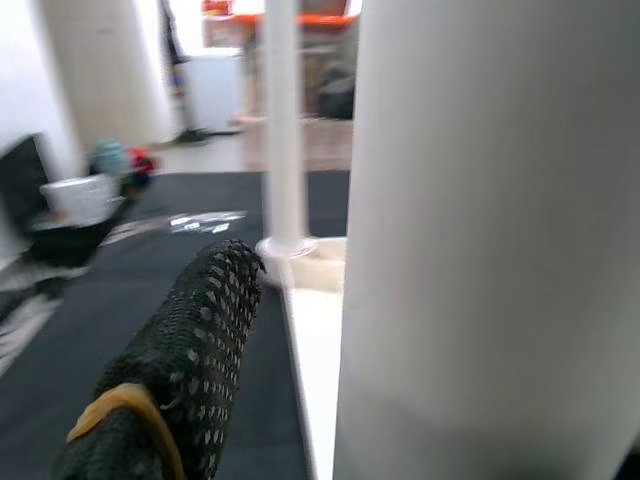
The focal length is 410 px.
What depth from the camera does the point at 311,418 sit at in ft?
0.818

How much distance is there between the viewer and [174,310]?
6.7 centimetres

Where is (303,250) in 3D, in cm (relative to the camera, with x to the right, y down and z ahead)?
(-1.6, 1.5, 42.3)

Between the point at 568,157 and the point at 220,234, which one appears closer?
the point at 568,157

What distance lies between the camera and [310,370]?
0.278m

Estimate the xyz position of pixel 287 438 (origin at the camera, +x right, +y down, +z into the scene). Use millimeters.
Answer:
(-19, 122, 243)

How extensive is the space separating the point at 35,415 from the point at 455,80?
323mm

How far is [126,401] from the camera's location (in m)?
0.063

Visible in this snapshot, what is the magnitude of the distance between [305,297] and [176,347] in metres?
0.294

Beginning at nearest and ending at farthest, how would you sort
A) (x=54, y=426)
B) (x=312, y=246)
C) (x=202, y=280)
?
(x=202, y=280)
(x=54, y=426)
(x=312, y=246)

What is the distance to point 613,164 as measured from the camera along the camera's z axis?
0.063 metres

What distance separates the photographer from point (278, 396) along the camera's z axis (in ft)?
0.888

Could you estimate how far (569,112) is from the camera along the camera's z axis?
0.062 meters

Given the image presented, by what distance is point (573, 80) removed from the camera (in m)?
0.060

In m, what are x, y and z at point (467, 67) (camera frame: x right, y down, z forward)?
(0.024, -0.027, 0.065)

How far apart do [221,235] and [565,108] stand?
45.5cm

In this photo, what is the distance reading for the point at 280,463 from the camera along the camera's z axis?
22.9 centimetres

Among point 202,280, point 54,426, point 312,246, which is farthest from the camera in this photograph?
point 312,246

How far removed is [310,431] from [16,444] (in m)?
0.181

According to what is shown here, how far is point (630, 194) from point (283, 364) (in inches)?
10.41

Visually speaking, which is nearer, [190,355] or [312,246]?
[190,355]

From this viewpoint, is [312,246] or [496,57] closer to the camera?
[496,57]

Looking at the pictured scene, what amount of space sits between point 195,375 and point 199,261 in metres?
0.028
